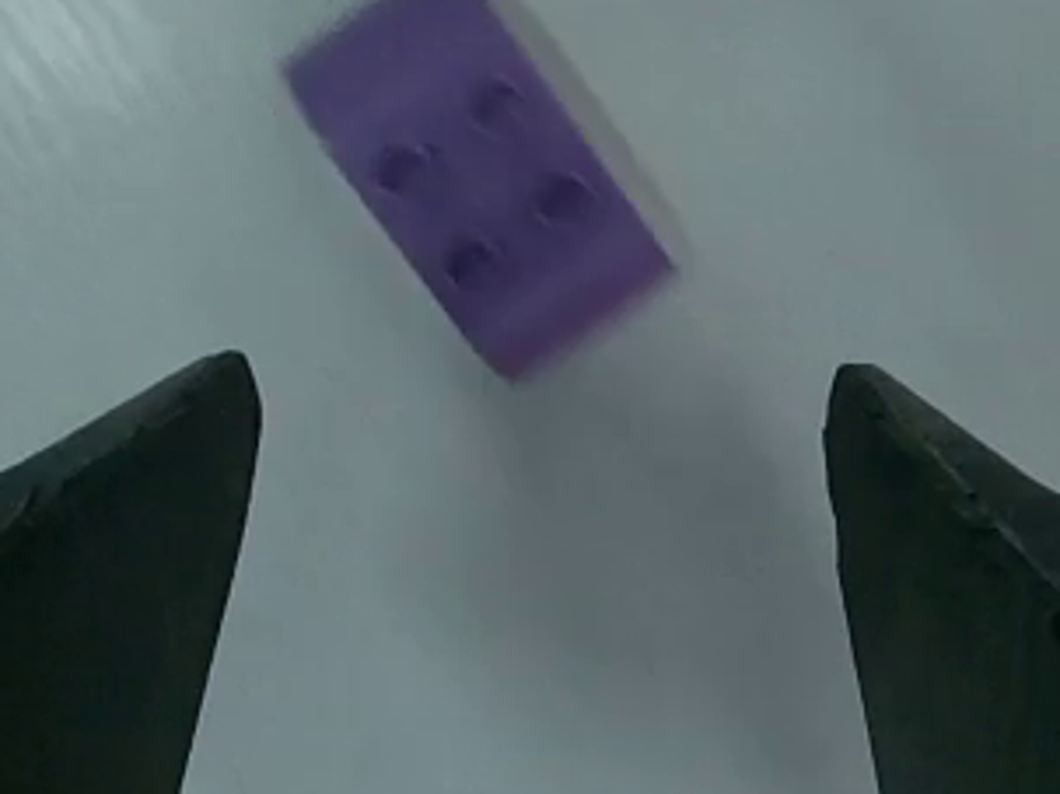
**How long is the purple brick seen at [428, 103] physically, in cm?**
5.9 cm.

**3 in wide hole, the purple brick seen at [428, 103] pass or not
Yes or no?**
Yes.

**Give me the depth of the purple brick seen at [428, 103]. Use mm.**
204 mm.

